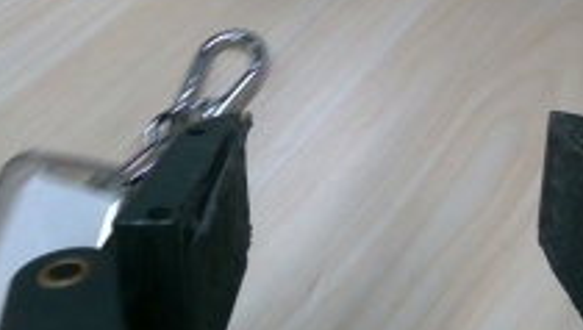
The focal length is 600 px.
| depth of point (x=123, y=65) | 20 centimeters |
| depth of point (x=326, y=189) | 18 centimeters |
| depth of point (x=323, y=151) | 18 centimeters |
